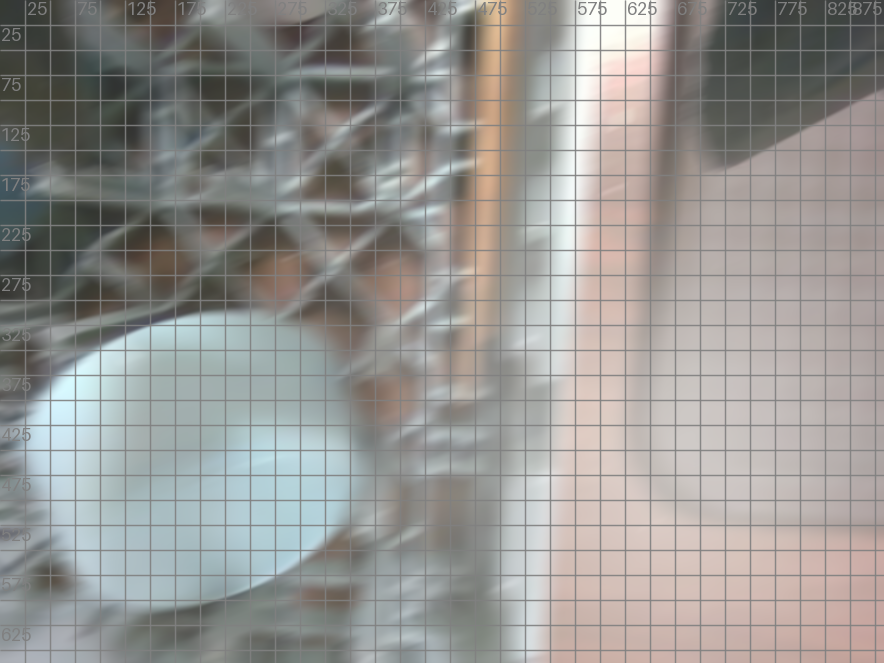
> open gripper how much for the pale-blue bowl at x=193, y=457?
Approx. 10.4 cm
